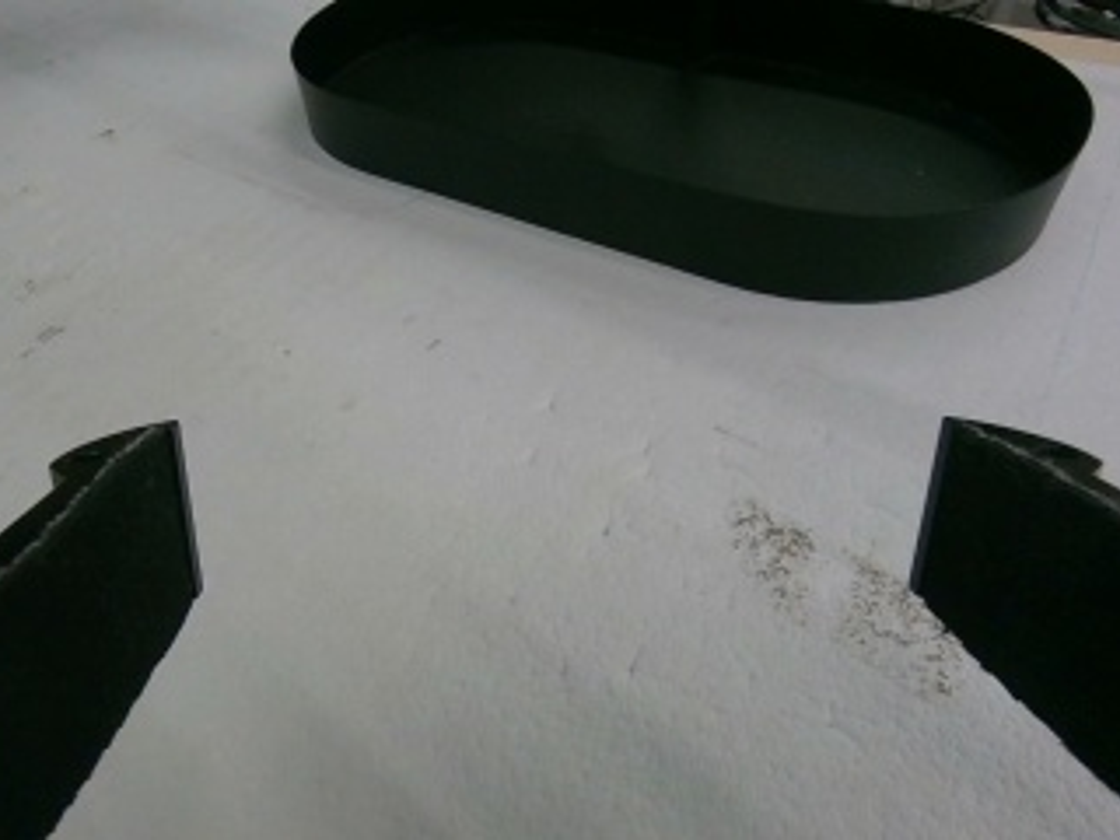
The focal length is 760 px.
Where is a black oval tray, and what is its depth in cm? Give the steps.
Pixel: (820, 148)
Opposite edges: (327, 150), (1079, 150)
Apparent span = 1079 - 327 = 752 px
Actual span: about 25.2 cm
Distance from the camera = focal length * actual span / apparent span = 760 * 25.2 / 752 = 25.5 cm
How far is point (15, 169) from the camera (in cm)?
32.7
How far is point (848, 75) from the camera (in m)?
0.309
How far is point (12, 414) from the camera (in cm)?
21.9
